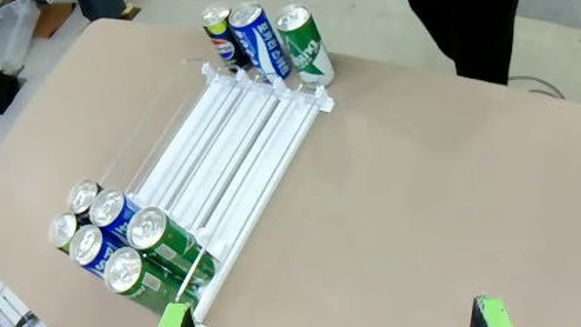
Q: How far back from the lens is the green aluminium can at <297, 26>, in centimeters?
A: Depth: 65.4 cm.
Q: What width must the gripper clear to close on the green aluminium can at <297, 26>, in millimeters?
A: Around 46 mm, I'd say.
